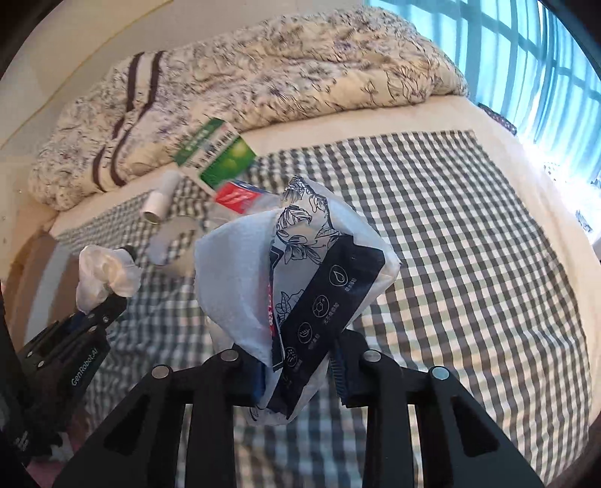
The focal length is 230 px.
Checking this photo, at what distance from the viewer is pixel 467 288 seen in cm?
18.4

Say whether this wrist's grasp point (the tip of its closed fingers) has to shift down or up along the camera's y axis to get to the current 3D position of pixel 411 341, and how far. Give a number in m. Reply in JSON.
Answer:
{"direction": "down", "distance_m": 0.041}

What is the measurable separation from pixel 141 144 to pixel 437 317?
25.80 inches

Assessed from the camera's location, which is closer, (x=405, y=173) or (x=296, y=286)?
(x=296, y=286)

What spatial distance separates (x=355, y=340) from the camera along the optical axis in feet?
0.292

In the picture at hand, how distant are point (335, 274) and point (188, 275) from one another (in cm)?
22.4

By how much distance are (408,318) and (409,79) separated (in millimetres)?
449

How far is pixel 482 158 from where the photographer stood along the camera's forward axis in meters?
0.266

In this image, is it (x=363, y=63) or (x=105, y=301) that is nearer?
(x=105, y=301)

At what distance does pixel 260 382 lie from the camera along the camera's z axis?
0.238 feet

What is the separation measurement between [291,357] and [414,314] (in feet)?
0.471

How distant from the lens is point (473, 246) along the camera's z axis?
206 mm

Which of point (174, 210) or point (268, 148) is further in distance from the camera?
point (268, 148)

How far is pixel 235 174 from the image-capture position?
31.5 centimetres

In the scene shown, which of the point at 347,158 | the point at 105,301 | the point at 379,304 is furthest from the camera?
the point at 347,158

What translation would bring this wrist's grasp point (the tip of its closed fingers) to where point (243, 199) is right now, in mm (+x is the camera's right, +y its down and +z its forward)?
(-59, -91, 97)

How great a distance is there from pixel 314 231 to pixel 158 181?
0.471 metres

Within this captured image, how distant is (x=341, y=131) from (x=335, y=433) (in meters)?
0.423

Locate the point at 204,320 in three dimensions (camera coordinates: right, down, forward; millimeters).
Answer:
(-101, 71, 222)

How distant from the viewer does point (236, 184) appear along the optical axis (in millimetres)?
241

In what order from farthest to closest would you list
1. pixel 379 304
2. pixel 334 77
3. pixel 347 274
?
pixel 334 77 > pixel 379 304 > pixel 347 274

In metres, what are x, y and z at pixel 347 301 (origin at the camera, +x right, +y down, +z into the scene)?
(0.019, 0.019, 0.089)

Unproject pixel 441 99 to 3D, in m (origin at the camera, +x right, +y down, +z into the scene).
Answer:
(0.345, -0.375, 0.396)

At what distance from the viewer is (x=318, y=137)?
36.6 cm

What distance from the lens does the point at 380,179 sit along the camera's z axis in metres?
0.283

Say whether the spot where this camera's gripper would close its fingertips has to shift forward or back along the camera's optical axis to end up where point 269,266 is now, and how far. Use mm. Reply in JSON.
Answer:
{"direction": "back", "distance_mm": 35}

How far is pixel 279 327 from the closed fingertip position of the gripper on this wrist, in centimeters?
3.9
